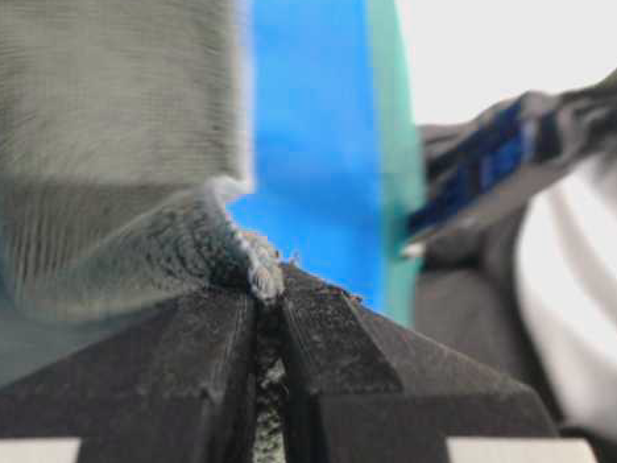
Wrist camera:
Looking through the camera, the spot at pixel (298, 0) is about 72 cm away.
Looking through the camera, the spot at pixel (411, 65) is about 75 cm away.
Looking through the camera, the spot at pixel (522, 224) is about 75 cm away.
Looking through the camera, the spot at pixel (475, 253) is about 77 cm away.
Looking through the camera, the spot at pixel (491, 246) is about 77 cm away.
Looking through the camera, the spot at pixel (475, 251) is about 77 cm away.
